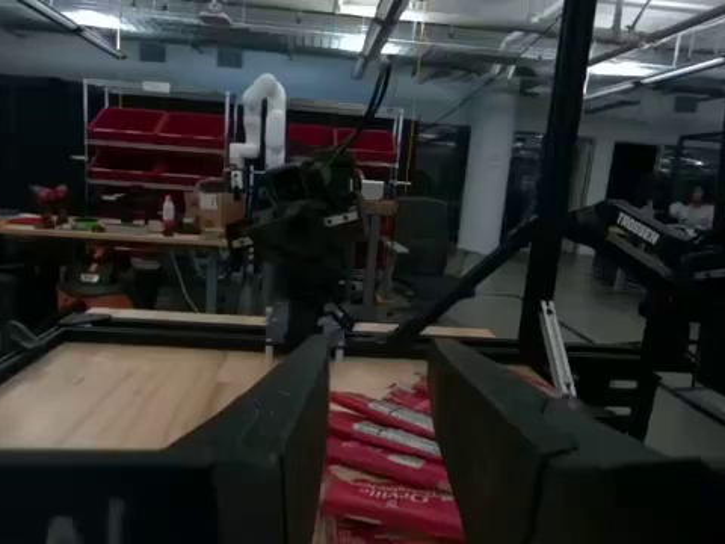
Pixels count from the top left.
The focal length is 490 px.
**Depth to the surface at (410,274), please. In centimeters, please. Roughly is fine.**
About 338 centimeters.

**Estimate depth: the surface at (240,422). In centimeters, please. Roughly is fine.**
About 7 centimeters.

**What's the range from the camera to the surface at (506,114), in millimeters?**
About 4753 millimeters.

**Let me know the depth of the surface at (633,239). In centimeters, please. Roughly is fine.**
About 75 centimeters.

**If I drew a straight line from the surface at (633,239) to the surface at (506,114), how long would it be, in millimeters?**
About 4374 millimeters.

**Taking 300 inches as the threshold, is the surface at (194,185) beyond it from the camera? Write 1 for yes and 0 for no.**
0

